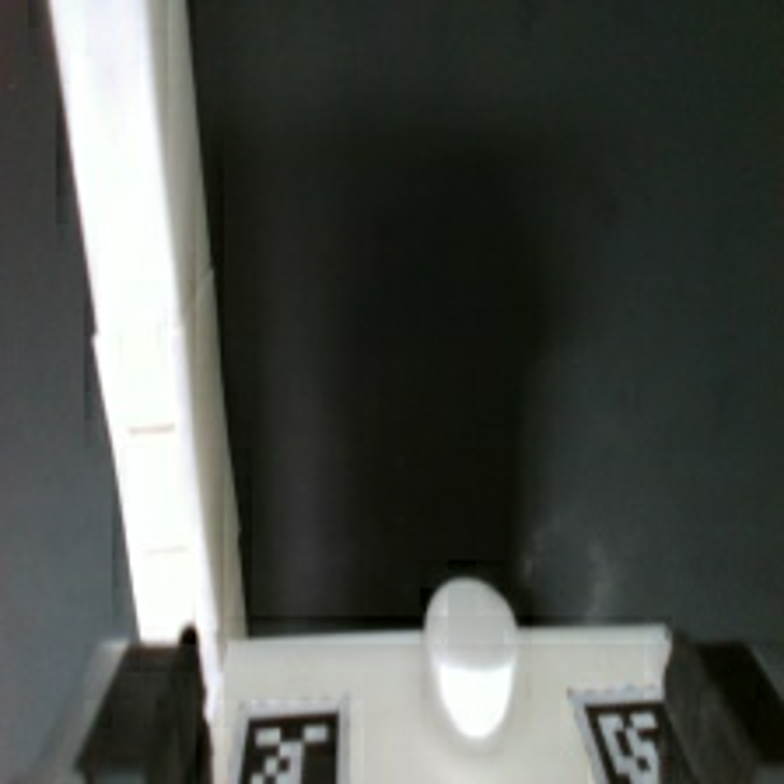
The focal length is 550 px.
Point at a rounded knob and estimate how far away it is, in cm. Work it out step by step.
Pixel: (474, 659)
Opposite edges: (428, 661), (516, 661)
Size in pixels = 516 - 428 = 88 px
Real size ≈ 1.7 cm
Distance = focal length · real size / size in pixels = 550 · 1.7 / 88 = 10.6 cm
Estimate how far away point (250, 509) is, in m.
0.182
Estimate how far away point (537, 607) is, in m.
0.197
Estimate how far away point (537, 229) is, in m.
0.167
